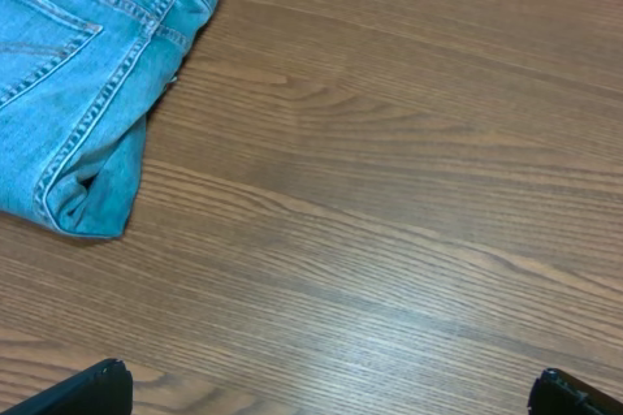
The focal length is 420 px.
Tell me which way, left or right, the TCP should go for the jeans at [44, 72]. left
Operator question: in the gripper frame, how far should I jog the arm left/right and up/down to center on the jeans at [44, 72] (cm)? left: 23.1 cm and up: 4.2 cm
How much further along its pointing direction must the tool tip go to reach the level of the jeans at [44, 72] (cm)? 28.6 cm
